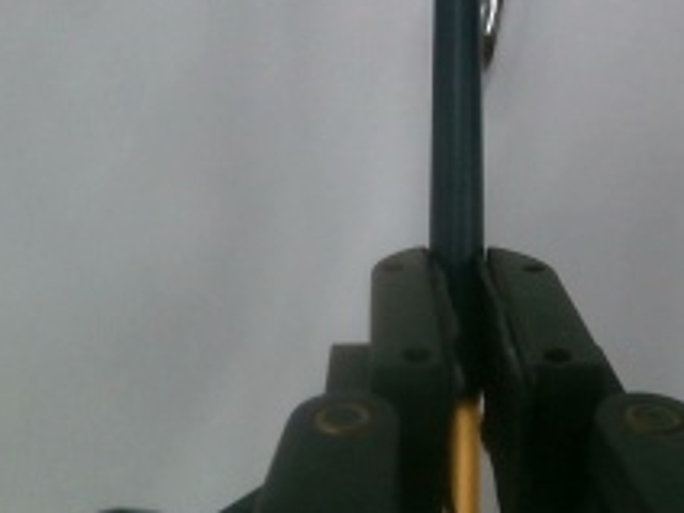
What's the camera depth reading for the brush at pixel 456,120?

~8.8 centimeters

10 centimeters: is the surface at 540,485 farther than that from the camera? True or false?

False

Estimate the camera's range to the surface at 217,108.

~15.9 centimeters

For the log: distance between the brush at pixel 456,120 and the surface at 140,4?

~10.1 centimeters

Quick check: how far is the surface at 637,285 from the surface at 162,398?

~11.0 centimeters

